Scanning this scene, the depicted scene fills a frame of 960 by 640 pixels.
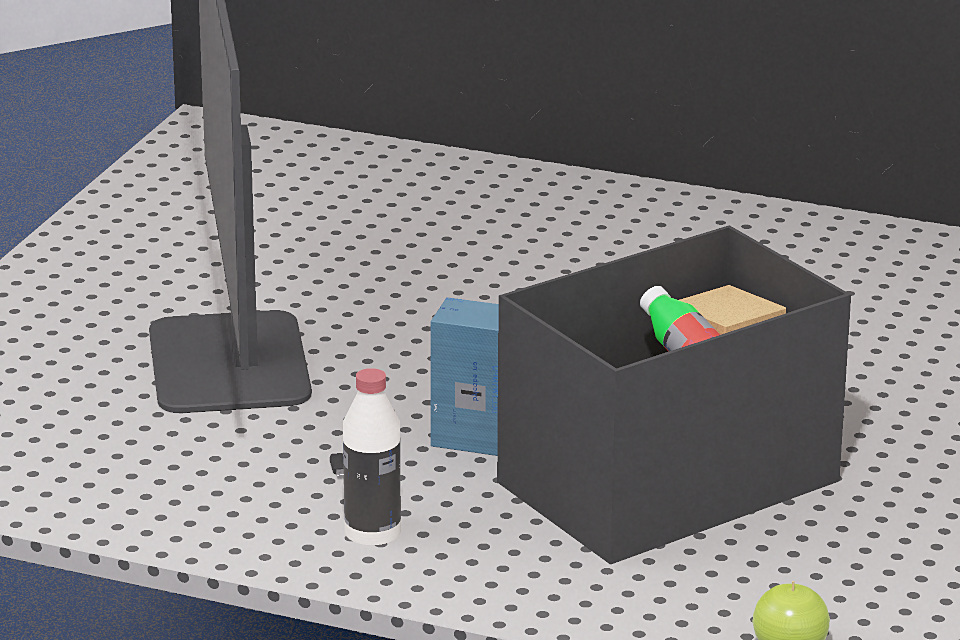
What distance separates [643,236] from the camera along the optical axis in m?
3.90

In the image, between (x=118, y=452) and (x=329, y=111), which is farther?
(x=329, y=111)

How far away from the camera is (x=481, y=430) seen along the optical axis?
3399mm

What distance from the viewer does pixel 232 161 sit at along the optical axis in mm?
3206

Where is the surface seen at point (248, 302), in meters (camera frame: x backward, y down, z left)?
(-3.531, -0.019, 0.256)

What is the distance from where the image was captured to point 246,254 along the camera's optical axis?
350.4 cm

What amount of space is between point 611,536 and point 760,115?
3.013ft

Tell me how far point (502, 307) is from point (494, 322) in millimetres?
98

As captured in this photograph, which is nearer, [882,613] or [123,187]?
[882,613]

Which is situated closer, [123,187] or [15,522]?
[15,522]

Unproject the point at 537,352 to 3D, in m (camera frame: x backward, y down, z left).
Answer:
(-3.223, 0.033, -0.058)

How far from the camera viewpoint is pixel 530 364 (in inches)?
127.58

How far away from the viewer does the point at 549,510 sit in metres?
3.28

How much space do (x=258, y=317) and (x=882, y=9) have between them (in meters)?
0.84

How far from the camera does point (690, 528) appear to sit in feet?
10.69

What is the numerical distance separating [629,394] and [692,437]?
0.11 m

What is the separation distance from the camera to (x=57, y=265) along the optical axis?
3.82m
